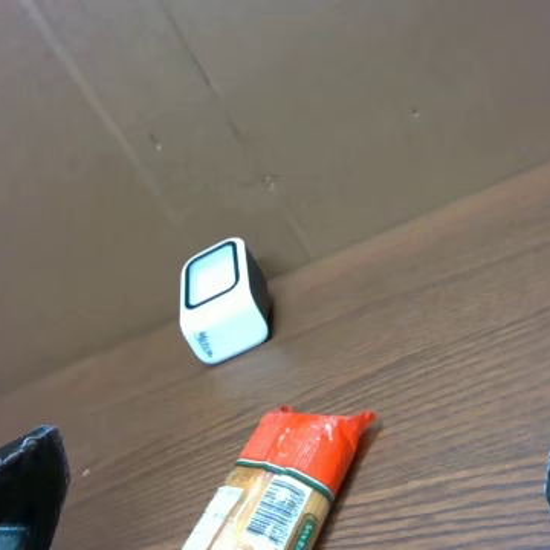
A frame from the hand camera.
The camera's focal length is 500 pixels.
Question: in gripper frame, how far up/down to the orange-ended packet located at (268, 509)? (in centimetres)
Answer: down by 17.9 cm

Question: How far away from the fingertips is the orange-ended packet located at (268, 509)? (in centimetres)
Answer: approx. 22.6 cm

